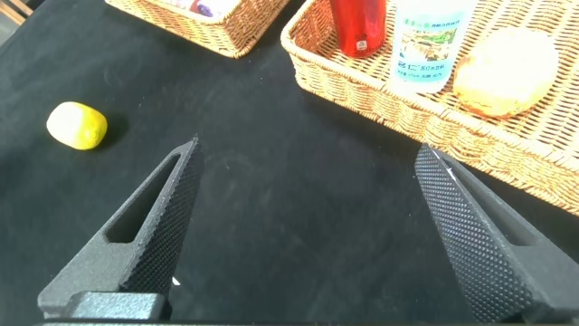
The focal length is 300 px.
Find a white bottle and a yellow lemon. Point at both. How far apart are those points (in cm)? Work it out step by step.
White bottle: pixel (432, 21), depth ≈ 22.6 cm
Yellow lemon: pixel (77, 122), depth ≈ 39.8 cm
Difference in the image plane ≈ 40.4 cm
Depth difference = 39.8 - 22.6 = 17.2 cm
Distance = √(difference in the image plane² + depth difference²) = √(40.4² + 17.2²) = 43.9 cm
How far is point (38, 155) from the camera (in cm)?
45.6
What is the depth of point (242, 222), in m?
0.32
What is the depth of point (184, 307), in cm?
30.1
